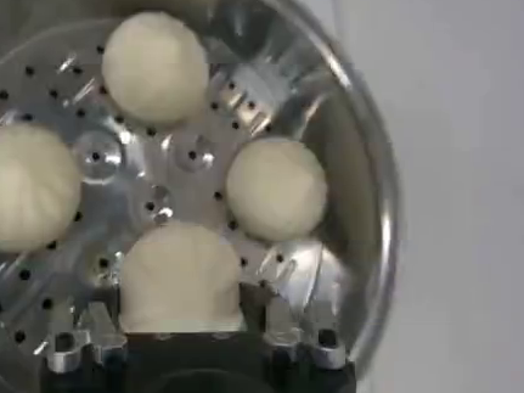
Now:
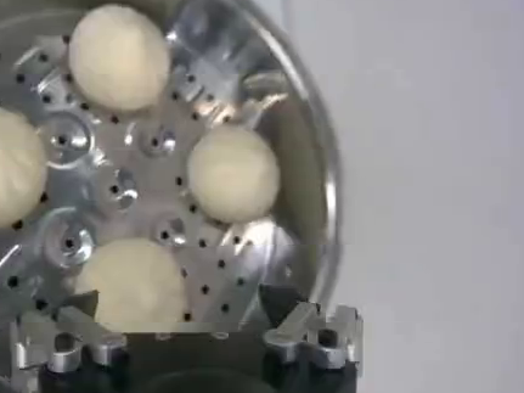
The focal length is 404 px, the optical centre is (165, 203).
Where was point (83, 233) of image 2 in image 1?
[118, 254]
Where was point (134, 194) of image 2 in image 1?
[169, 212]
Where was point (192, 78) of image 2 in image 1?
[233, 85]
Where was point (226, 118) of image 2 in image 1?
[268, 126]
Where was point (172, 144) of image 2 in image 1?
[210, 157]
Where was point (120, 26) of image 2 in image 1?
[155, 34]
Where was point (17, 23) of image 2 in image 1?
[51, 36]
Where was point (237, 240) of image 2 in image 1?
[280, 259]
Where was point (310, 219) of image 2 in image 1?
[362, 238]
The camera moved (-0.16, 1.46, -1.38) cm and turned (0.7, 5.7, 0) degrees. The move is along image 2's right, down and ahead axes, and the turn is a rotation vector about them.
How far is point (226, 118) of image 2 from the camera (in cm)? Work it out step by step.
Match in image 1: (268, 126)
Lens distortion: small
With the camera's turn undone = (268, 126) rotated by (-0.7, -5.7, 0) degrees = (226, 133)
Disparity in y = 133 - 118 = 15 px
Pixels from centre = 133 - 203 = -70 px
Depth = (focal length × move down - pixels from centre × move ahead) / disparity = (404 × 1.46 - (-70) × (-1.38)) / 15 = (589.84 - 96.6) / 15 = 493.24 / 15 = 32.9 cm
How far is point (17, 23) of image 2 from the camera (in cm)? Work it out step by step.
Match in image 1: (51, 36)
Lens distortion: small
With the camera's turn undone = (51, 36) rotated by (-0.7, -5.7, 0) degrees = (7, 36)
Disparity in y = 36 - 23 = 13 px
Pixels from centre = 36 - 203 = -167 px
Depth = (focal length × move down - pixels from centre × move ahead) / disparity = (404 × 1.46 - (-167) × (-1.38)) / 13 = (589.84 - 230.46) / 13 = 359.38 / 13 = 27.6 cm
